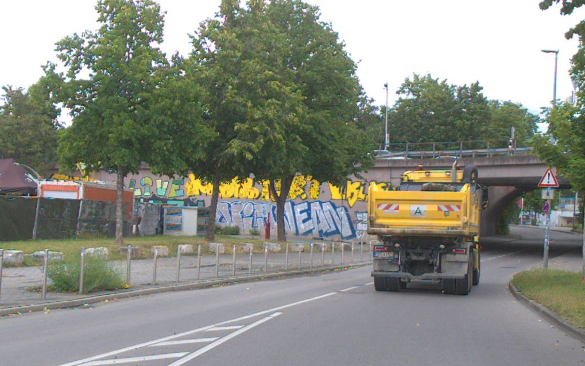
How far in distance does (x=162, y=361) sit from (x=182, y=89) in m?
24.4

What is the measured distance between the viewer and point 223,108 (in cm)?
4211

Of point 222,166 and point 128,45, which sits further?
point 222,166

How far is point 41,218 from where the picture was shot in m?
39.4

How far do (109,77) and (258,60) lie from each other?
10.7 meters

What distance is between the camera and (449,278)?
23.4 m

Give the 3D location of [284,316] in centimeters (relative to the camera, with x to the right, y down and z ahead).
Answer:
(-14, 228, 1648)

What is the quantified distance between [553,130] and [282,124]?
17860 millimetres

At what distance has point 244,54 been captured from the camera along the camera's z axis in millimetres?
45438

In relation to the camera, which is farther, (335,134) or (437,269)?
(335,134)

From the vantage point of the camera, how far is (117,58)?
34.2 metres

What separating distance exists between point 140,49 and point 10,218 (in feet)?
27.3

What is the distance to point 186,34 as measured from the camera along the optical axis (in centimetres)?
4527

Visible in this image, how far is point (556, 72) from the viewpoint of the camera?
34.8 m

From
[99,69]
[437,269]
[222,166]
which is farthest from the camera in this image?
[222,166]

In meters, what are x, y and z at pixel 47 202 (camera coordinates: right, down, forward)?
(-10.54, 0.80, 39.76)

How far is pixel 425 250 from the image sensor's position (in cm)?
2345

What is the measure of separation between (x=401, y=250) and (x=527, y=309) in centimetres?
435

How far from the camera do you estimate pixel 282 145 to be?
41.7 m

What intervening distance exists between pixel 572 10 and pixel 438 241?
37.7 feet

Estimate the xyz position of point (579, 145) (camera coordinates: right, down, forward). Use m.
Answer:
(7.87, -0.98, 25.67)

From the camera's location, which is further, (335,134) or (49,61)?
(335,134)

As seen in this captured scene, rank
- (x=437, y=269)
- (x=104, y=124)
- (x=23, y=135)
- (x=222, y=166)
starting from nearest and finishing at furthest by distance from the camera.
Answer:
(x=437, y=269) → (x=104, y=124) → (x=222, y=166) → (x=23, y=135)
